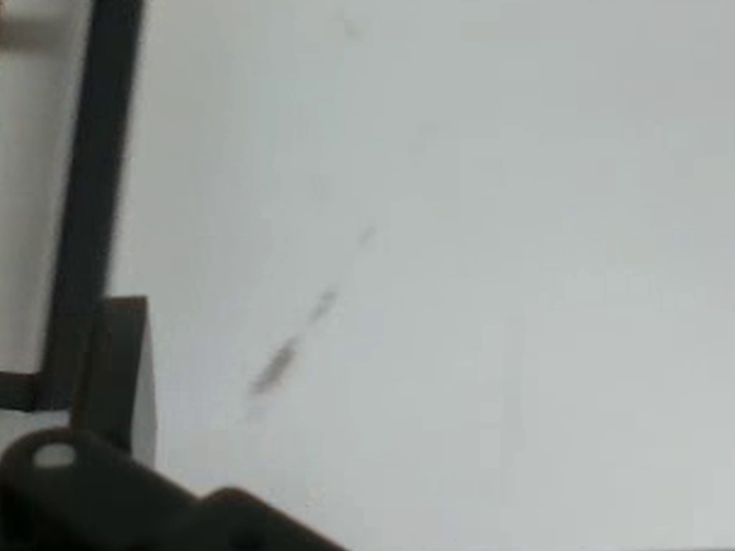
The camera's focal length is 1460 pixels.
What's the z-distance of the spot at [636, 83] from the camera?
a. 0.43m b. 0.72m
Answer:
a
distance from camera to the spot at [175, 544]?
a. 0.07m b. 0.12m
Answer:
b
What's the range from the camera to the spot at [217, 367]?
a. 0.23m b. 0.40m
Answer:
b
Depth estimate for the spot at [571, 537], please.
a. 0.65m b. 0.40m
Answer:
b
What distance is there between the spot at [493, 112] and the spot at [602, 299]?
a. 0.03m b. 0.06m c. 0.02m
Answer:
b
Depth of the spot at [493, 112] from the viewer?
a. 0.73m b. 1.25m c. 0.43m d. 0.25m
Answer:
c
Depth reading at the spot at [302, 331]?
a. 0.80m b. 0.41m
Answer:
b
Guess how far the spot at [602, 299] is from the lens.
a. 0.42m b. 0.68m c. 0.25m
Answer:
a
